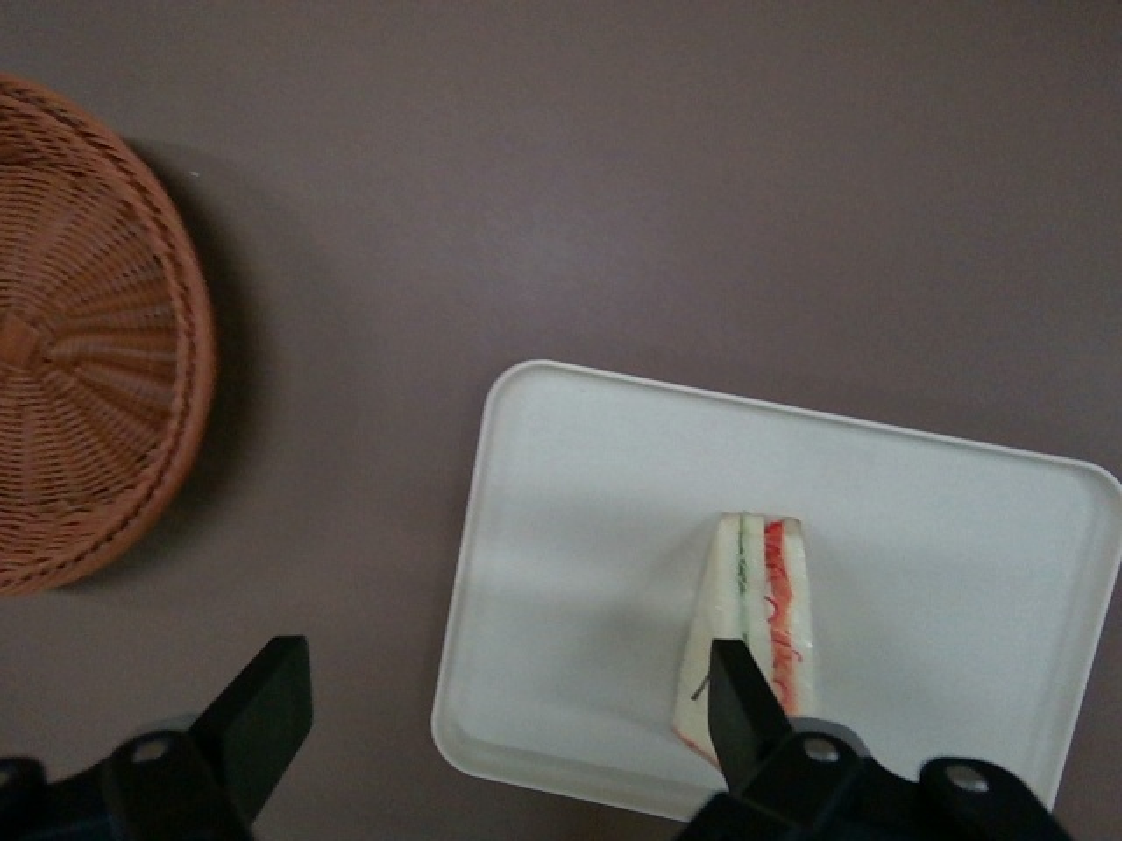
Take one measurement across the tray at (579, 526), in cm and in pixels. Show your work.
Actual size ≈ 38.2 cm
Edge pixels: (459, 561), (1087, 680)
Size in pixels = √((1087 - 459)² + (680 - 561)²) = 639 px
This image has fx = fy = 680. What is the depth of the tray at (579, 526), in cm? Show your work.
Depth = focal length × actual size / size in pixels = 680 × 38.2 / 639 = 40.7 cm
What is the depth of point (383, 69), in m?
0.402
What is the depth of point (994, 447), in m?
0.392
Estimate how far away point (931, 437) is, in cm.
39.4
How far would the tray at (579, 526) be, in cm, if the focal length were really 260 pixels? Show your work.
Depth = focal length × actual size / size in pixels = 260 × 38.2 / 639 = 15.5 cm
